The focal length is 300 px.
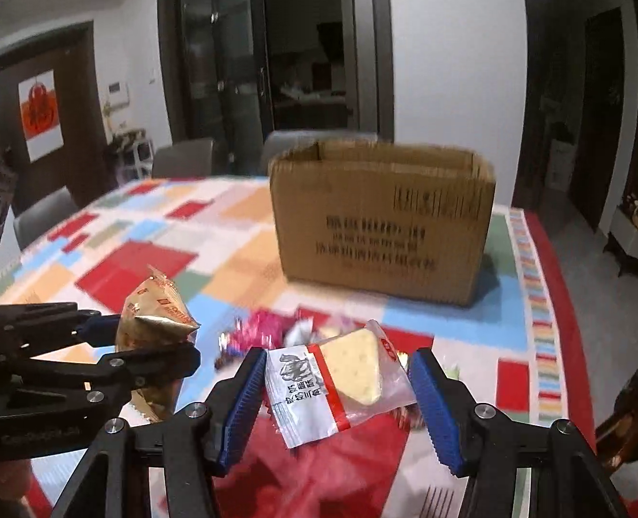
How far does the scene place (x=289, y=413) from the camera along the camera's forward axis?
97 mm

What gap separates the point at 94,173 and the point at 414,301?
8.354 ft

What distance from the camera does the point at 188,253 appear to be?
0.480 meters

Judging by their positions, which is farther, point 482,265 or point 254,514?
point 482,265

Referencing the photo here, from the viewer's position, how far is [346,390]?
0.103 meters

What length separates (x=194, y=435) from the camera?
64mm

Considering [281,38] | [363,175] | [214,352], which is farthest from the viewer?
[281,38]

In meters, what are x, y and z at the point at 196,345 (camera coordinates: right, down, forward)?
(-0.140, 0.096, 0.305)

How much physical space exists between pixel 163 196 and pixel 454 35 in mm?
1279

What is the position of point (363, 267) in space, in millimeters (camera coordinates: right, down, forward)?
(50, 10, 329)

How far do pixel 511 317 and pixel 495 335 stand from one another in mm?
41

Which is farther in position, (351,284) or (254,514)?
(351,284)

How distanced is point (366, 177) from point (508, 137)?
118.7cm

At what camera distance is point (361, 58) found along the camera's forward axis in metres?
1.299

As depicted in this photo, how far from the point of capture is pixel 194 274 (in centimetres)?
42.5

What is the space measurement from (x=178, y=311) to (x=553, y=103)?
3918mm

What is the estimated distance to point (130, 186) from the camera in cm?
101.8

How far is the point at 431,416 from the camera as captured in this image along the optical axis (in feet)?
0.273

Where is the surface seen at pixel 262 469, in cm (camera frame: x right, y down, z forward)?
(-4.8, 16.3, 18.7)

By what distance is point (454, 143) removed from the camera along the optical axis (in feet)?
3.859

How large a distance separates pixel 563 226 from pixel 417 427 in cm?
259.9

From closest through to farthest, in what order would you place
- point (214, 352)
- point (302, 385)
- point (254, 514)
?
point (302, 385) < point (254, 514) < point (214, 352)

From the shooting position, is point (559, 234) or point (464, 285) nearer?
point (464, 285)
